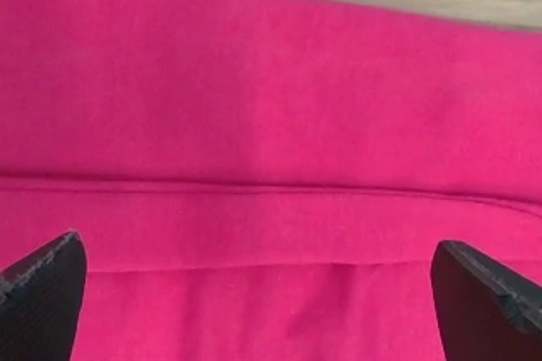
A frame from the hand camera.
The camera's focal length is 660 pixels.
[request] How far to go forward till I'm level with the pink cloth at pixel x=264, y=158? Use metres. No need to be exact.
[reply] ~0.10m
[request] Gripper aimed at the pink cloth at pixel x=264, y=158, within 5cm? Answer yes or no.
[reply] no
